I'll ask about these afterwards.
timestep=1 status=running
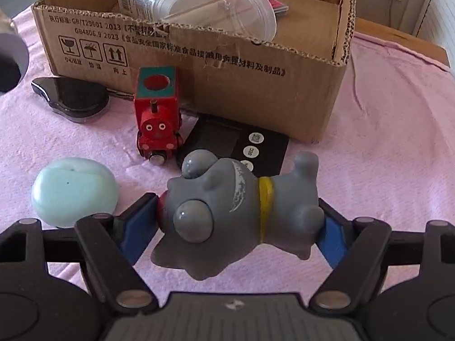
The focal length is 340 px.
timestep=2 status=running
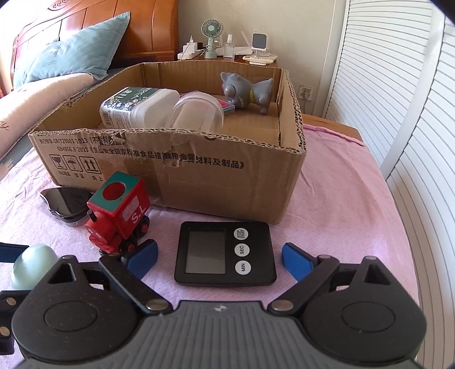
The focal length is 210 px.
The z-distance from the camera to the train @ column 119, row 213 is 124 millimetres.
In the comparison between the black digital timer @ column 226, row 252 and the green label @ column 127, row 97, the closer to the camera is the black digital timer.
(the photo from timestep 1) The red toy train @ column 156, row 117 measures 30 millimetres across.
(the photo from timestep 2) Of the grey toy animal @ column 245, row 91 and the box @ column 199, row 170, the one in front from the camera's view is the box.
